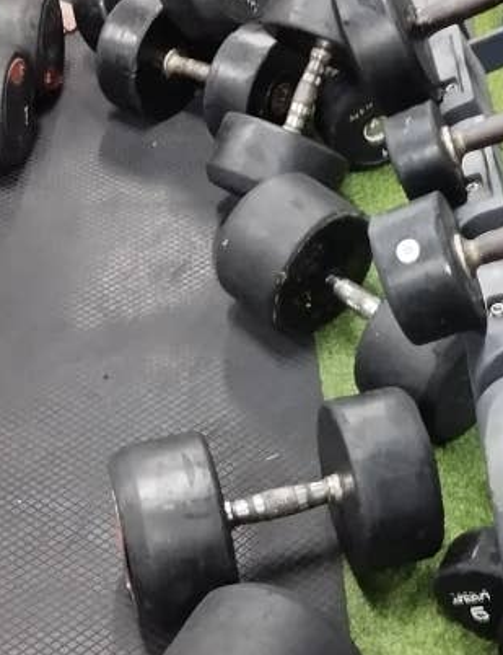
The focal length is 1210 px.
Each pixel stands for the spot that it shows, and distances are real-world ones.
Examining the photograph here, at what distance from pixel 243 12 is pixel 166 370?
65 centimetres

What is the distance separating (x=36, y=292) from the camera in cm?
180

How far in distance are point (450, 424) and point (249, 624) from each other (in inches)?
18.6

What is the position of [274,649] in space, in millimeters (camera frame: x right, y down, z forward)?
(21, 296, 1112)

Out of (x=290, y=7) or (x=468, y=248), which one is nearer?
(x=468, y=248)

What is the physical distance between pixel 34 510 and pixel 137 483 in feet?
0.85

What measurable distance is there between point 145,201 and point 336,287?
1.45 feet

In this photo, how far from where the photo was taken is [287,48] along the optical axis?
189 cm

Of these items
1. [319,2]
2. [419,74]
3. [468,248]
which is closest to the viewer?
[468,248]

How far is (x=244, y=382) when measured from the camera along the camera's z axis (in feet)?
5.35

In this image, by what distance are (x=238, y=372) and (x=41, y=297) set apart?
34 cm

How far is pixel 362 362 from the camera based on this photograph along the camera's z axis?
148 cm

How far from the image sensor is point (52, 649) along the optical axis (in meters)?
1.36

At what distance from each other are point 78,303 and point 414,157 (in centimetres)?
60

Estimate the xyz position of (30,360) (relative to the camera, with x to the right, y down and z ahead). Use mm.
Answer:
(-302, 46, 1693)

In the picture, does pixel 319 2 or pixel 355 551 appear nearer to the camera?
pixel 355 551

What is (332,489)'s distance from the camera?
1315 millimetres

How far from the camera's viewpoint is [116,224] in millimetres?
1899

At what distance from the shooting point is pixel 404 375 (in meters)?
1.43

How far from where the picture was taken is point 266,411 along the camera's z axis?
158 cm

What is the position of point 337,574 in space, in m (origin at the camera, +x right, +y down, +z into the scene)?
(0.10, 0.29, 1.39)

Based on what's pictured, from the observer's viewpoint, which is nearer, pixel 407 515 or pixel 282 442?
pixel 407 515

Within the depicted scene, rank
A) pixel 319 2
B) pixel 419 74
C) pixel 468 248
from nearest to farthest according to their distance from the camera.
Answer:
pixel 468 248 < pixel 419 74 < pixel 319 2
